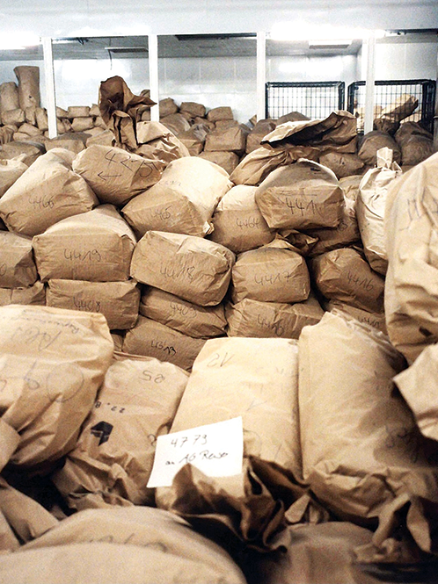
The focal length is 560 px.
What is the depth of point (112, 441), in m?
1.17
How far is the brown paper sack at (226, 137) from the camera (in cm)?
379.3
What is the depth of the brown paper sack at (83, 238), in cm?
190.7
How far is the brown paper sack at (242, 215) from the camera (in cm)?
214.6
